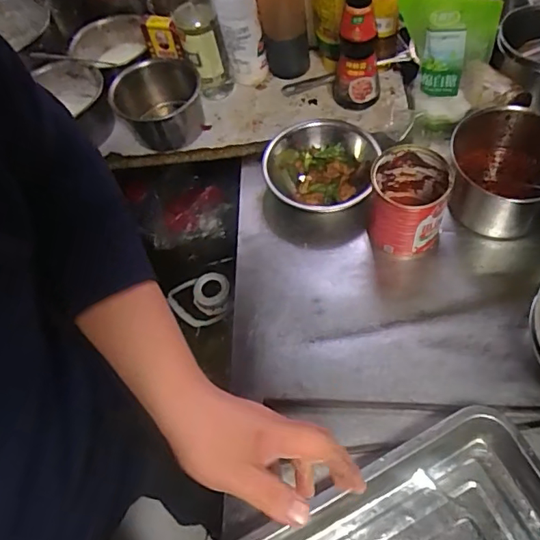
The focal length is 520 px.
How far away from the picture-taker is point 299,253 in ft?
2.34

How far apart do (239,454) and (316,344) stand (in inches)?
10.69

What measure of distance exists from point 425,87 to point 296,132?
8.18 inches

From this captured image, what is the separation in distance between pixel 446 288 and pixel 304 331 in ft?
0.66

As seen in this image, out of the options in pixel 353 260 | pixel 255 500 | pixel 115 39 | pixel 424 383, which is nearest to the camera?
pixel 255 500

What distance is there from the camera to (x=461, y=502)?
0.54 metres

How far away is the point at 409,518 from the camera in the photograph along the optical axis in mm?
538

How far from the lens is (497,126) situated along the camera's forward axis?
70.2cm

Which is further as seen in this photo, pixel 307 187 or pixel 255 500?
pixel 307 187

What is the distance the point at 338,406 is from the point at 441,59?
1.643 ft

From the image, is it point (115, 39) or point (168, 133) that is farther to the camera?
point (115, 39)

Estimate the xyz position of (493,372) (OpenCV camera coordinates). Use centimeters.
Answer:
(26.9, 12.3, 60.1)

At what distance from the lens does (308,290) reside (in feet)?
2.22

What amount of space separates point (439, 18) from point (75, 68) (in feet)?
1.81

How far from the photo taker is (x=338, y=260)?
2.298ft

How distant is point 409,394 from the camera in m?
0.60

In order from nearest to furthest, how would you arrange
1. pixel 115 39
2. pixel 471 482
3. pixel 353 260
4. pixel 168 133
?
1. pixel 471 482
2. pixel 353 260
3. pixel 168 133
4. pixel 115 39

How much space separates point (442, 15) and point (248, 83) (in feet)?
1.10

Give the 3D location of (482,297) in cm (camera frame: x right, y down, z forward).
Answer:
(27.9, 3.5, 65.3)

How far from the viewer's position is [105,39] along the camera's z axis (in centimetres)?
87.9

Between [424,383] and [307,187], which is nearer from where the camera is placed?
[424,383]

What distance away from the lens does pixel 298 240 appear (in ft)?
2.44

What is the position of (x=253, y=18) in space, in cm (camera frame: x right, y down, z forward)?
(-2.3, -37.4, 76.0)
